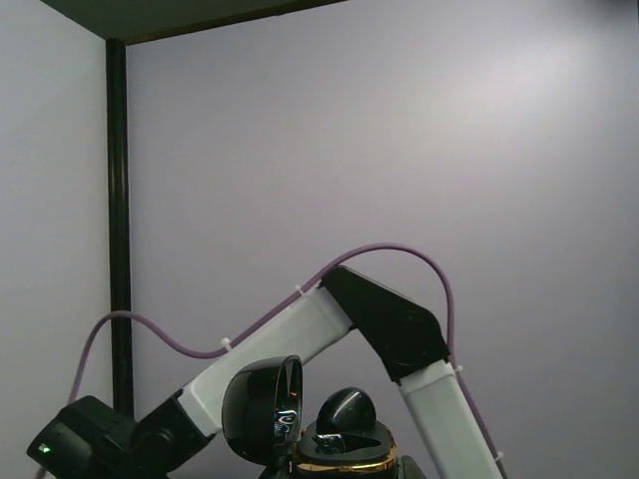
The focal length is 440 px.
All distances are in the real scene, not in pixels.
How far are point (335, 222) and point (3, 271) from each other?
56.0cm

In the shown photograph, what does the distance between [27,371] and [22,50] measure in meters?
0.557

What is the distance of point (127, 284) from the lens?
0.946 metres

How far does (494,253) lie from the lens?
0.728m

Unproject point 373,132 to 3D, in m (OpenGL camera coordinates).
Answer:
(0.102, 0.199, -0.803)

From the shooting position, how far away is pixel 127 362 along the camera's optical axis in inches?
36.87

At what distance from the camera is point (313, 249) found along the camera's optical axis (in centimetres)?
83.1

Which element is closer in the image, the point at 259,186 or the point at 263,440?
the point at 263,440

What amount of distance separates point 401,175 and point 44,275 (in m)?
0.667

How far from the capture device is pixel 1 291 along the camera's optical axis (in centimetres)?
72.9

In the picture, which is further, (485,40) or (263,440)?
(485,40)

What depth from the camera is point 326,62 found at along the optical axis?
33.01 inches

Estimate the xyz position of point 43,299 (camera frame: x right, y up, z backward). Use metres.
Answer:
(-0.491, -0.108, -0.797)

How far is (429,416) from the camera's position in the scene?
0.394 m

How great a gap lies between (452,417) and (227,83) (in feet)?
2.534

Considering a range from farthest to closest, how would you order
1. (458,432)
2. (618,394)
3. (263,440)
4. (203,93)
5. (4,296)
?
(203,93)
(4,296)
(618,394)
(458,432)
(263,440)

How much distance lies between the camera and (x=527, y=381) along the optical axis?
0.704 metres
